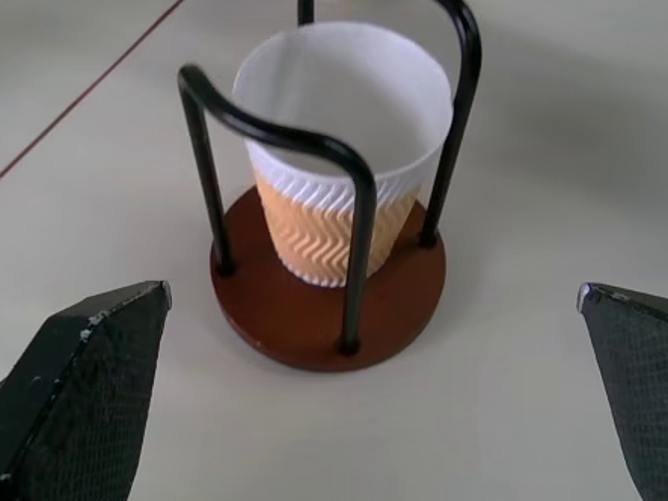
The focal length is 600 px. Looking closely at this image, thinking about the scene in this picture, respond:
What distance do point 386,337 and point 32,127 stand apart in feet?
0.676

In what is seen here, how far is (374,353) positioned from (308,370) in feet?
0.087

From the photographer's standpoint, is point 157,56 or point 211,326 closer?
point 211,326

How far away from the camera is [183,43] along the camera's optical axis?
33.4cm

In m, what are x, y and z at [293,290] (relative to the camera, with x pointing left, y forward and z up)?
(0.016, 0.239, -0.016)

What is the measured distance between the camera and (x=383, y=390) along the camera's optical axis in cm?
22.8

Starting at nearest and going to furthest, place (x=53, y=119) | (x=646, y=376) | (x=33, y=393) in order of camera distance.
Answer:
(x=33, y=393) → (x=646, y=376) → (x=53, y=119)

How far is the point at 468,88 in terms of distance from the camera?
0.188m

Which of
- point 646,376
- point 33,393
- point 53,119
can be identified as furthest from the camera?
point 53,119

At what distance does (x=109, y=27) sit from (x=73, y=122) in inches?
2.96

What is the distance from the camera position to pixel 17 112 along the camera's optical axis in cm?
29.9

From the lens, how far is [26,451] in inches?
2.25

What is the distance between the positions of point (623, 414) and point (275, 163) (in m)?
0.117

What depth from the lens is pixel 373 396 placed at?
227 millimetres

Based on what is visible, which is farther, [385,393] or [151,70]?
[151,70]

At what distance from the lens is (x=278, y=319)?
23.2 centimetres

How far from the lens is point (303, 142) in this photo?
14.6 centimetres

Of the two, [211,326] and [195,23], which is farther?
[195,23]

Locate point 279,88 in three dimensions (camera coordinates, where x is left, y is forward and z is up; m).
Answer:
(0.019, 0.210, 0.057)

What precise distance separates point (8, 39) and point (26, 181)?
108 millimetres

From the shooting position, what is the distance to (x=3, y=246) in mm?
257

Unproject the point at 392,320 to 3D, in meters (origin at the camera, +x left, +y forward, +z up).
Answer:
(-0.023, 0.235, -0.028)

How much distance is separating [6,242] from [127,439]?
21.4 cm
